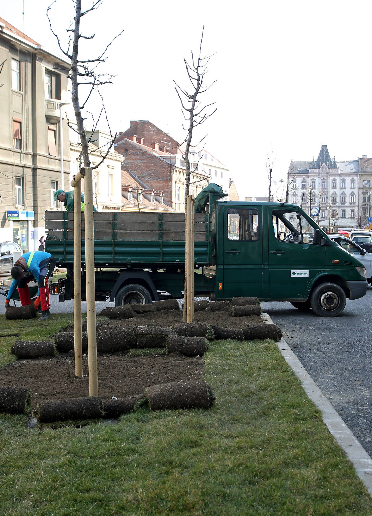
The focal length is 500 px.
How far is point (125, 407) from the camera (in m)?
4.320
